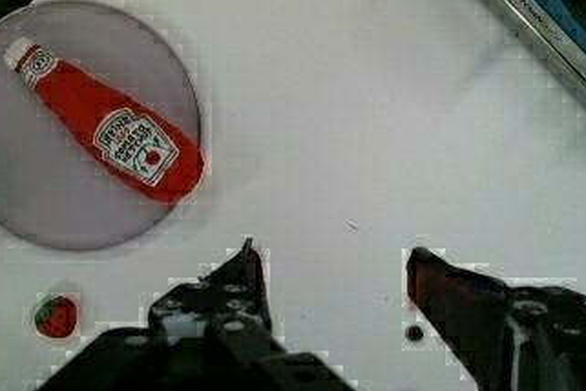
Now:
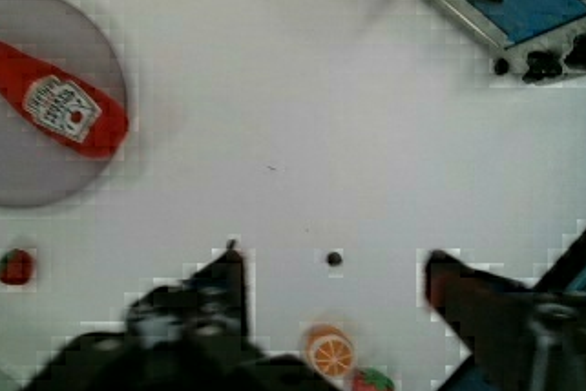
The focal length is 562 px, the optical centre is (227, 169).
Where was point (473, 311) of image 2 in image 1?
on the gripper
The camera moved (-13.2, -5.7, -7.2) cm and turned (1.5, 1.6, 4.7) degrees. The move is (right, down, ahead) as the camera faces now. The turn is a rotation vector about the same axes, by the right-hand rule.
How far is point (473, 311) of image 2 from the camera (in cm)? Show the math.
In image 1: it moves with the camera, so can't triangulate
Estimated depth ~ 13.9 cm
